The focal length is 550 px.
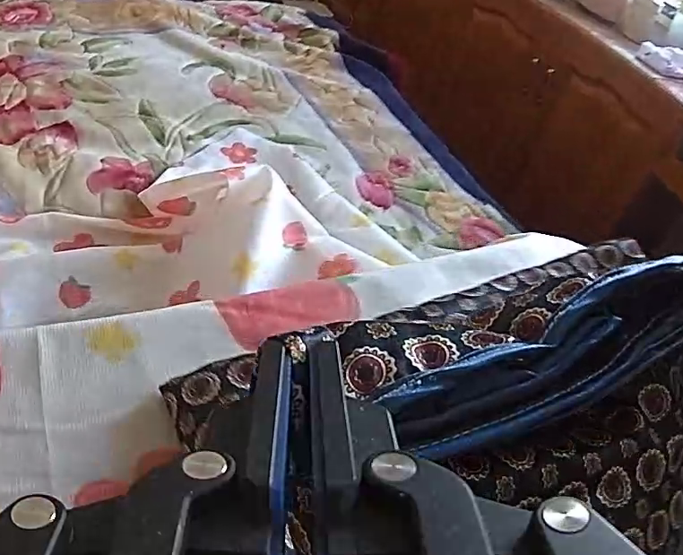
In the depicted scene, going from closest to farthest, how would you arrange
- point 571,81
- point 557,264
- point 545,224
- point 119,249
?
point 557,264 → point 119,249 → point 571,81 → point 545,224

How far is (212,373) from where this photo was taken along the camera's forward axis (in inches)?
8.33

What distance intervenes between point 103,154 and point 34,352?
55.9 cm

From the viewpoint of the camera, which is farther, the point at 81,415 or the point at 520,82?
the point at 520,82

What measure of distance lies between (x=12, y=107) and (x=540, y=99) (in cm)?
120.1

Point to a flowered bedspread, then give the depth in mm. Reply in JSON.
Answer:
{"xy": [29, 104], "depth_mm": 721}

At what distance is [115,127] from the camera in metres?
0.746

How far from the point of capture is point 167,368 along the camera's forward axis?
226 millimetres

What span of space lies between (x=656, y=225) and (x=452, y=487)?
1.291m

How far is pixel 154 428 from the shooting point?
206 millimetres

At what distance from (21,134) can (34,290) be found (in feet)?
1.019

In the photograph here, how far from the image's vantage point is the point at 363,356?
227 mm

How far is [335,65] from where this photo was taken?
1098 mm

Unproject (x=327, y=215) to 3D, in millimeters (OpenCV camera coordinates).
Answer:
(-18, -80, 714)

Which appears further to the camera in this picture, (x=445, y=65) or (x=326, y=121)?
(x=445, y=65)

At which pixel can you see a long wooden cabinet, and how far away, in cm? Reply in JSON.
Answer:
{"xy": [540, 87], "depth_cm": 129.9}

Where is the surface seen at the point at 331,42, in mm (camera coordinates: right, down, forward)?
(-18, -521, 1155)

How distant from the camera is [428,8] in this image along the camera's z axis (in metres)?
1.540

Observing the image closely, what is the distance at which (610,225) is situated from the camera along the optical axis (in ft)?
4.055
